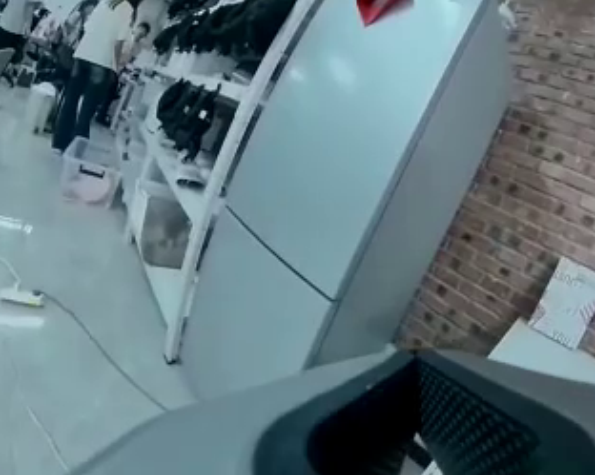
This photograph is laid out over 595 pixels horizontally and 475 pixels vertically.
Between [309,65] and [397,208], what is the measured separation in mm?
483

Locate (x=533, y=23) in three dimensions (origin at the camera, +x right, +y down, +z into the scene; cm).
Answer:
(92.3, -94.1, 75.0)

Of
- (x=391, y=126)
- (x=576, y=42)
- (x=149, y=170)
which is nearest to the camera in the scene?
(x=391, y=126)

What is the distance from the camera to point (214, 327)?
3.122 feet

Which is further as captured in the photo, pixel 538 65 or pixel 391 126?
pixel 538 65

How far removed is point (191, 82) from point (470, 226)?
1.44 meters

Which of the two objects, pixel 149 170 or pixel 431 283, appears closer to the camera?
pixel 431 283

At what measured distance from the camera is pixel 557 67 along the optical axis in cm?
68.4

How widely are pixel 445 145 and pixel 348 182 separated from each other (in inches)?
10.97

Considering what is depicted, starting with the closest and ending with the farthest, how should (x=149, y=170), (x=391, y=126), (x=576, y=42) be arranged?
1. (x=391, y=126)
2. (x=576, y=42)
3. (x=149, y=170)

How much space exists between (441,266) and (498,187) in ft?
1.26

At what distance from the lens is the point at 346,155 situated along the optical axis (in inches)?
24.50

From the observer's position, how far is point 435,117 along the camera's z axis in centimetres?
53.6

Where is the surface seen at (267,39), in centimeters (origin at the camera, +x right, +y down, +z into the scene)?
(-13.3, -62.3, 84.1)

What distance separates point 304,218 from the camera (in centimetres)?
69.5

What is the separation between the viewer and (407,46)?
0.53 m

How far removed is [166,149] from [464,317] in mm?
1692

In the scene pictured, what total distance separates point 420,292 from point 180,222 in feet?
3.82

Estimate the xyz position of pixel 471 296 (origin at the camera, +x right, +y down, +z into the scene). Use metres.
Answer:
(0.625, 0.235, 0.917)

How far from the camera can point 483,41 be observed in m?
0.50

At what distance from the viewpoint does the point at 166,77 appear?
1910 mm

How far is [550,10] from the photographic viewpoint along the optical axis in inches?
26.99

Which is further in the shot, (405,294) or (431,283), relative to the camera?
(431,283)
